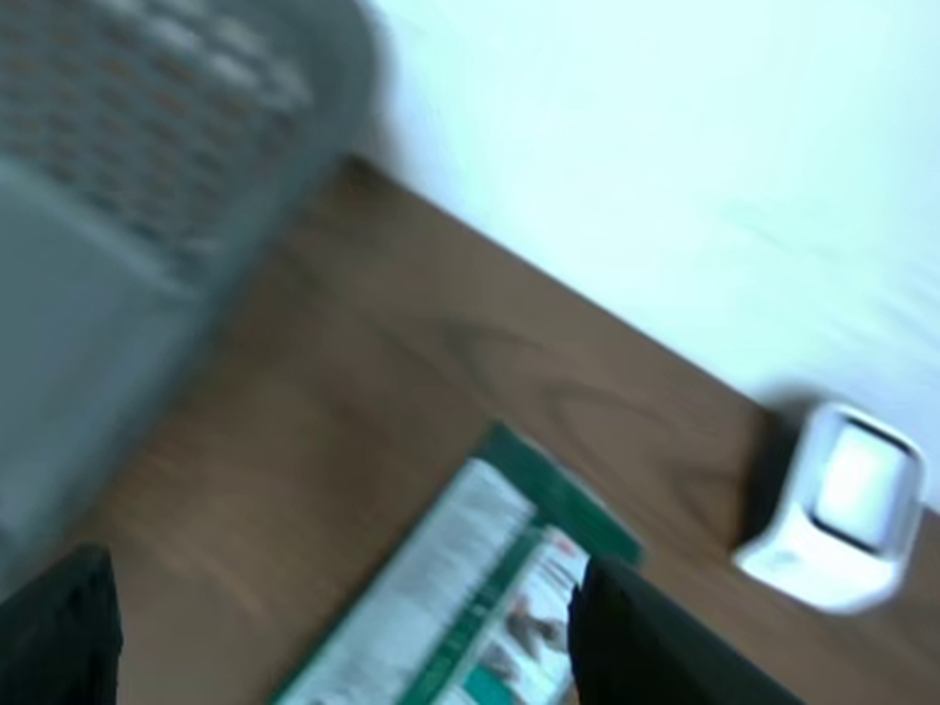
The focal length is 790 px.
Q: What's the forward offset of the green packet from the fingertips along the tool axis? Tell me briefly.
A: About 248mm.
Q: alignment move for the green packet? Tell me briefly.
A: Slide 45mm right and 317mm down.
